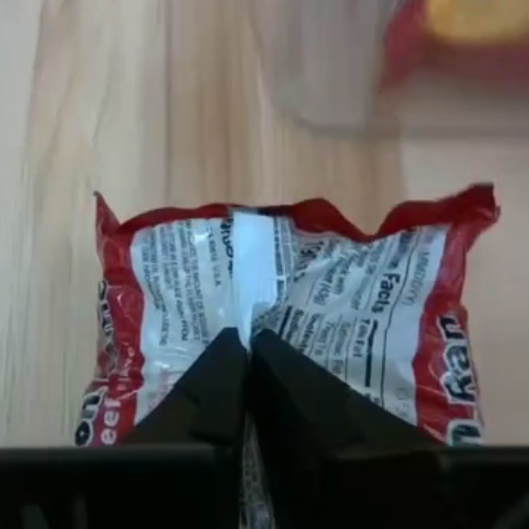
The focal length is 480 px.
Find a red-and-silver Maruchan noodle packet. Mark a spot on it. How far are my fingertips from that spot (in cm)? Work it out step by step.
Where the fingertips would meet: at (247, 351), depth ≈ 11.0 cm
Red-and-silver Maruchan noodle packet: at (216, 266), depth ≈ 11.9 cm
Forward = object depth − fingertip depth = 11.9 − 11.0 = 0.9 cm
Right of the fingertips ≈ -0.7 cm
Down from the fingertips ≈ -2.0 cm
Distance = √(forward² + right² + down²) = √(0.9² + (-0.7)² + (-2.0)²) = 2.3 cm
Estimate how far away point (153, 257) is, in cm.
12.4
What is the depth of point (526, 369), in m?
0.133
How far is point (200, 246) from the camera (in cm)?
12.2
